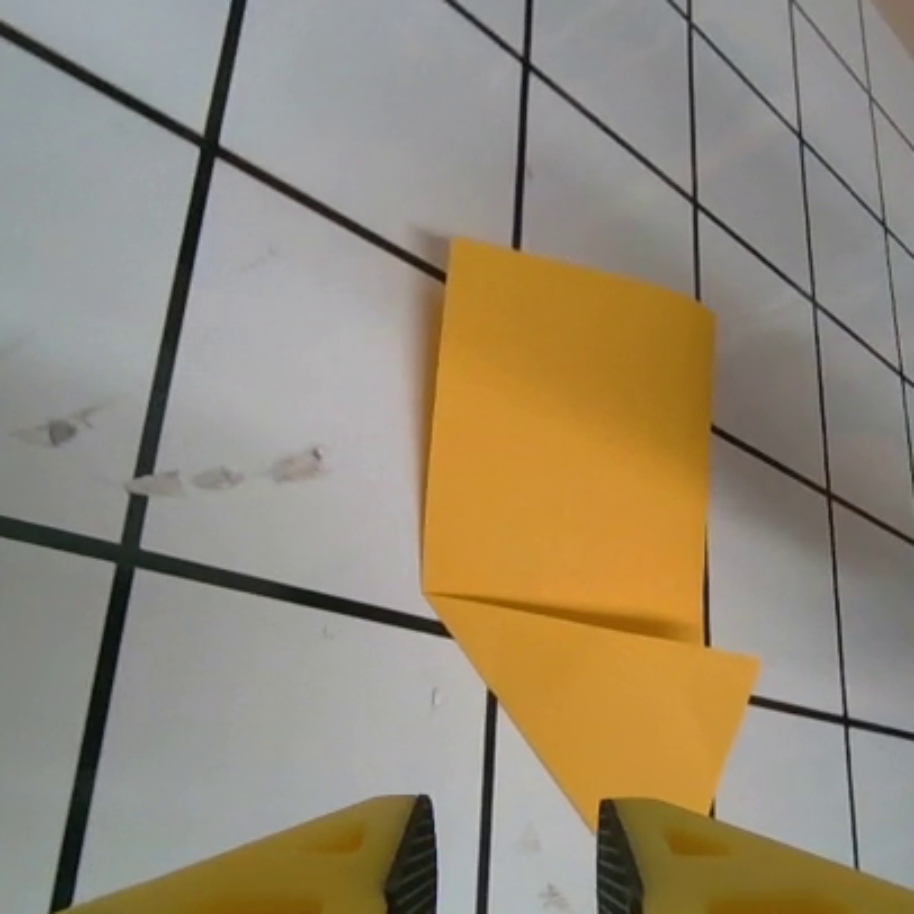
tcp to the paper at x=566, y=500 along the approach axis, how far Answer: 17 cm
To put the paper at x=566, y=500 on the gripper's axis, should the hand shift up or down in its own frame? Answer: Down
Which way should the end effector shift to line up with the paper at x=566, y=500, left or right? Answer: Right
